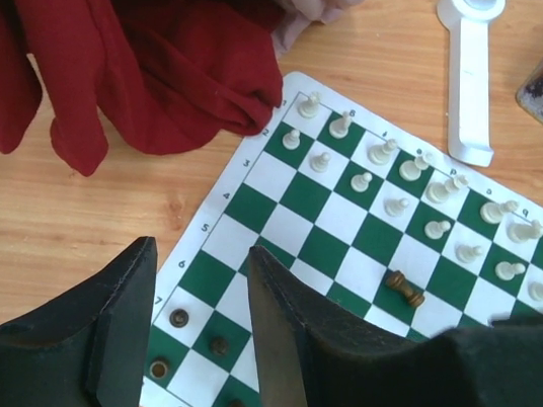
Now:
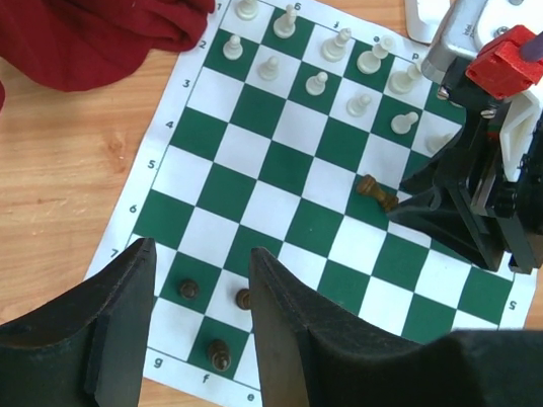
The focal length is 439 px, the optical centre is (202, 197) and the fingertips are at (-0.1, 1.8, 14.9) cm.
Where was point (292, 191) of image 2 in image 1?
[326, 274]
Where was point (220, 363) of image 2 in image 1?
out of view
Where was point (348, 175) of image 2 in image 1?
[380, 268]
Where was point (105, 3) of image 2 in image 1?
[191, 87]
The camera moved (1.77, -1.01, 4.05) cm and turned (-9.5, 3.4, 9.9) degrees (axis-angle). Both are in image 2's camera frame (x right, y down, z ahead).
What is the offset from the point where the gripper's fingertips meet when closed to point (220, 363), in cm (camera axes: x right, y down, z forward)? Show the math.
Match in image 1: out of view, so can't triangulate
Depth by eye ≈ 31.1 cm
Right of the camera = (x - centre x) × depth / focal length = (220 - 202) × 31.1 / 439 = 1.3 cm
Down from the camera = (y - centre y) × depth / focal length = (363 - 197) × 31.1 / 439 = 11.8 cm
From the fingertips = (right, down, depth) - fingertips = (1.3, 11.8, 31.1) - (-0.1, 1.8, 14.9) = (1.4, 10.0, 16.2) cm
If I closed now, would that point be between the fingertips? no
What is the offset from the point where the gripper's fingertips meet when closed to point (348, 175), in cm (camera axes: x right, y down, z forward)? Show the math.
Match in image 1: (380, 268)
Lens distortion: small
Corrected for the turn = (380, 268) rotated by (9.5, -3.4, -9.9) degrees = (352, 166)
Shift in y = 166 - 175 = -9 px, too small to triangulate
Depth by eye ≈ 35.3 cm
Right of the camera = (x - centre x) × depth / focal length = (348 - 202) × 35.3 / 439 = 11.7 cm
Down from the camera = (y - centre y) × depth / focal length = (175 - 197) × 35.3 / 439 = -1.8 cm
From the fingertips = (right, down, depth) - fingertips = (11.7, -1.8, 35.3) - (-0.1, 1.8, 14.9) = (11.8, -3.6, 20.4) cm
If I closed now, would that point be between the fingertips? no
